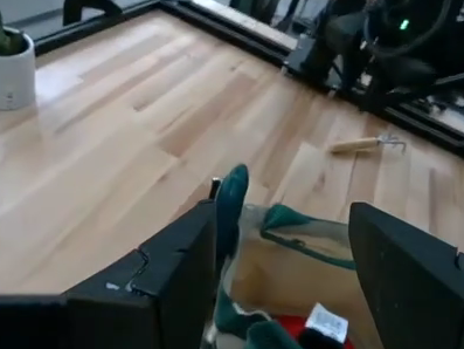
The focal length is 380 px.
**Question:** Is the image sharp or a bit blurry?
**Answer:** A bit blurry

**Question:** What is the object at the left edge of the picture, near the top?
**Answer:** A white pot with a green plant

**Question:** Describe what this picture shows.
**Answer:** Two dark gripper fingers are over an open tan container with a green rim on a light wooden table, with a potted plant, a wooden-handled tool and dark equipment farther back.

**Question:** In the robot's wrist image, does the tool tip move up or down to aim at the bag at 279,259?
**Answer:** Down

